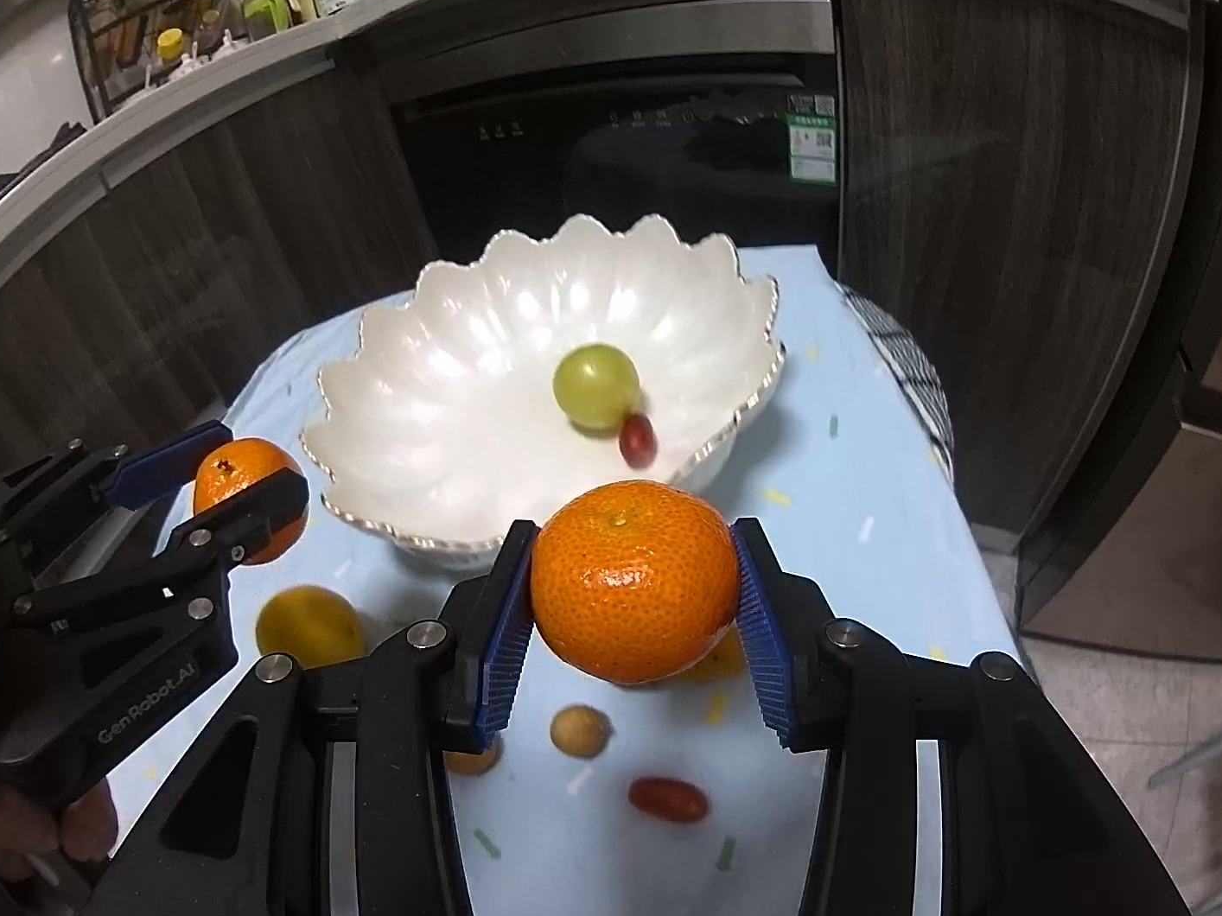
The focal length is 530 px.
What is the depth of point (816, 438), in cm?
28.6
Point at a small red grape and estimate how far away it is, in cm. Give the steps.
Position in the image: (637, 440)
Edges: (629, 416), (646, 467)
Size in the image = √((646 − 629)² + (467 − 416)²) = 54 px
Physical size ≈ 3.0 cm
Depth = focal length × physical size ÷ size in the image = 530 × 3.0 ÷ 54 = 29.4 cm
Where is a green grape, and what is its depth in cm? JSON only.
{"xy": [595, 386], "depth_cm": 29.0}
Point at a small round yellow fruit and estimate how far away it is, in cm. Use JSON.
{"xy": [578, 730], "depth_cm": 17.8}
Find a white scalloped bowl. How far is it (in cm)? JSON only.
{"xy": [419, 403], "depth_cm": 35.3}
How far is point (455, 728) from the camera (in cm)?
6.4
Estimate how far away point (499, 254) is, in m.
0.399
